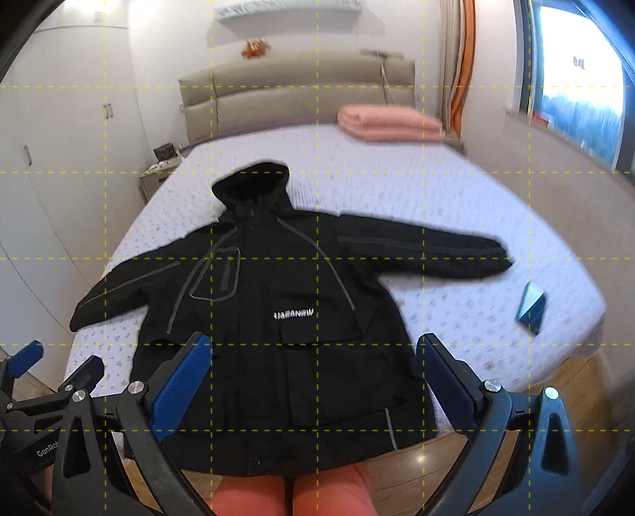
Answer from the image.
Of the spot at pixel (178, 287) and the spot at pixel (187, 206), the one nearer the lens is the spot at pixel (178, 287).
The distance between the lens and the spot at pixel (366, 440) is 0.312 m.
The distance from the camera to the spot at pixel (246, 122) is 1.668 m.
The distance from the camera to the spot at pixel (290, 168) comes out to 1.093 m.
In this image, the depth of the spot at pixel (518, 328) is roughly 0.441 m.
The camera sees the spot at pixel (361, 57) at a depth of 1.491 m.
